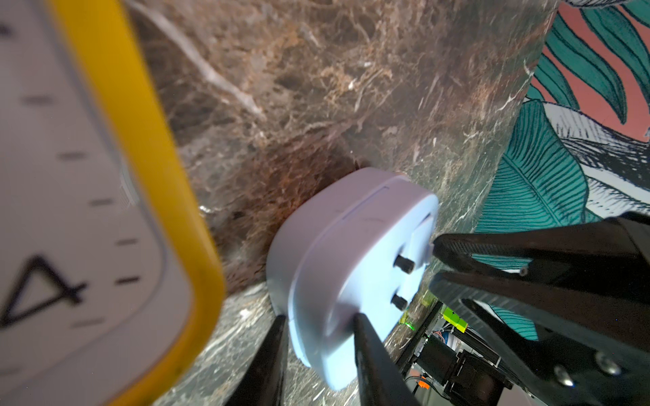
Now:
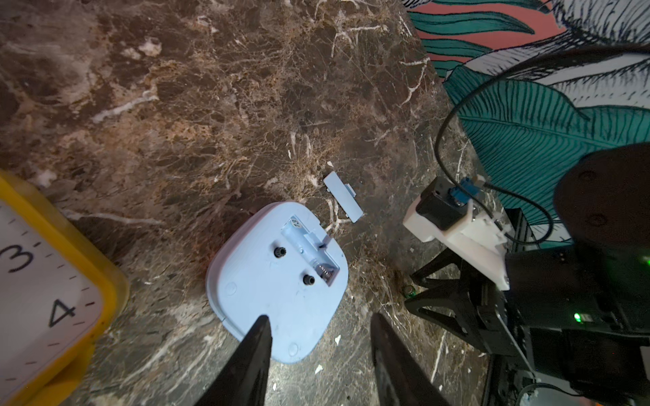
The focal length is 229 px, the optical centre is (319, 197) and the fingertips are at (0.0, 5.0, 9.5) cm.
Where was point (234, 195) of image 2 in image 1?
[355, 125]
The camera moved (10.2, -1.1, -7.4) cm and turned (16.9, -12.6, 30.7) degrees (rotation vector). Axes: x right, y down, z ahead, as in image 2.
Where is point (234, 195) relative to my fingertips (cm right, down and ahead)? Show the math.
In image 1: (355, 125)
Lens distortion: small
Without the rotation = (355, 125) rotated by (-16.9, 12.6, -30.7) degrees = (379, 169)
Disparity in x = 379 - 234 = 145 px
Pixels from centre = 379 - 319 = 60 px
Depth = (focal length * move right - pixels from centre * move ahead) / disparity = (229 * 10.2 - 60 * (-7.4)) / 145 = (2335.8 - (-444)) / 145 = 2779.8 / 145 = 19.2 cm
Right of the camera = (x - centre x) * depth / focal length = (234 - 319) * 19.2 / 229 = -7.1 cm
Down from the camera = (y - centre y) * depth / focal length = (195 - 197) * 19.2 / 229 = -0.2 cm
From the fingertips = (right, down, depth) - fingertips = (-7.1, -0.2, 19.2) - (0.0, 5.0, 9.5) = (-7.1, -5.2, 9.7) cm
Between the fingers? no
